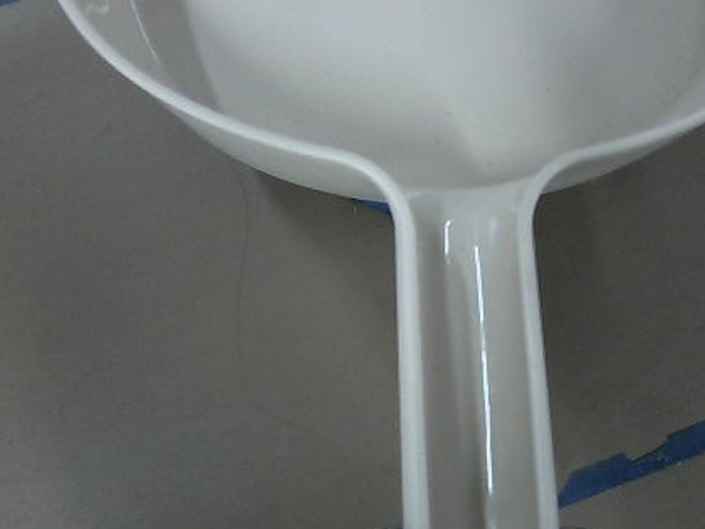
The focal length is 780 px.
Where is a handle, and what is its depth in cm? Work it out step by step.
Position in the image: (479, 477)
Edge pixels: (403, 450), (551, 440)
Size in the image = √((551 − 403)² + (450 − 440)²) = 148 px
Actual size ≈ 2.8 cm
Distance from the camera = focal length × actual size ÷ size in the image = 780 × 2.8 ÷ 148 = 14.8 cm
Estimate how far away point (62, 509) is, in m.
0.266
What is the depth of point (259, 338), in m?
0.273
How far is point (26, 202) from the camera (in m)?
0.275
